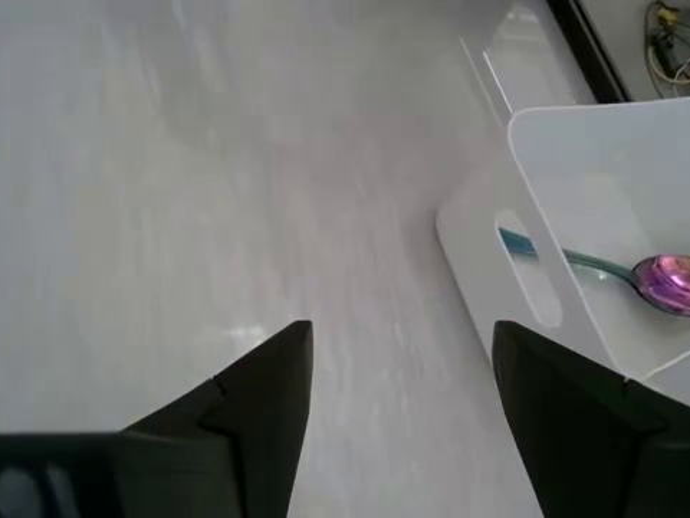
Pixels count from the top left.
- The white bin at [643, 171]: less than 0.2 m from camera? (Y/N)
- N
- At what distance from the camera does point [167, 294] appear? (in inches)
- 8.2 in
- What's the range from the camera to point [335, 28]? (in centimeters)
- 31.0 cm
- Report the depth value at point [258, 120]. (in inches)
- 10.3 in
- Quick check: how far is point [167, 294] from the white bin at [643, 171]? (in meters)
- 0.311 m
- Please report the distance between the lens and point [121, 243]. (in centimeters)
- 21.0 cm
